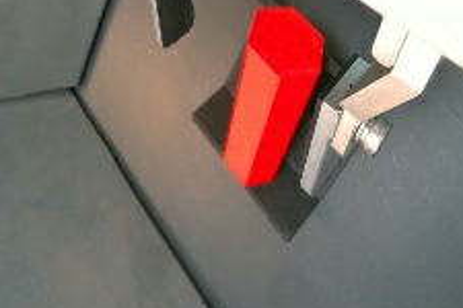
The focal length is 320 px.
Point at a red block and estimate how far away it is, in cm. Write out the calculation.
Pixel: (285, 54)
Opposite edges: (237, 90), (305, 105)
Size in the image = √((305 − 237)² + (105 − 90)²) = 70 px
True size ≈ 4.5 cm
Distance from the camera = focal length × true size ÷ size in the image = 320 × 4.5 ÷ 70 = 20.6 cm
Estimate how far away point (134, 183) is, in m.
0.388
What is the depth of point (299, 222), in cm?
26.3
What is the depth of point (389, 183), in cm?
25.0
